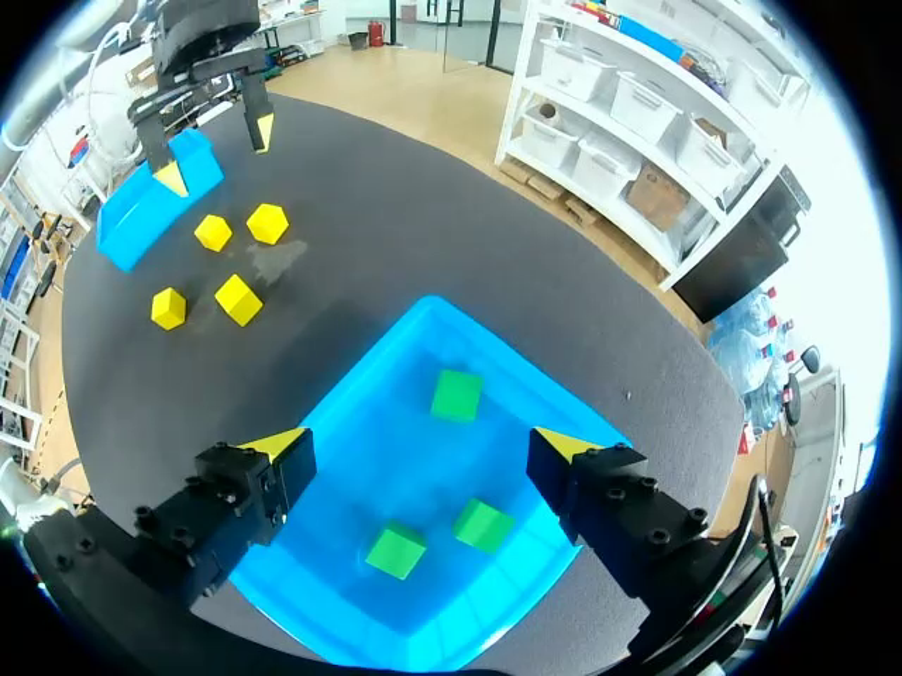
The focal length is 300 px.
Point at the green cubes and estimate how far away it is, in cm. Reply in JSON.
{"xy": [454, 395], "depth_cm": 19.6}
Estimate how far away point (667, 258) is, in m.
1.068
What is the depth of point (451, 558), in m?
0.173
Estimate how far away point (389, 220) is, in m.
0.294
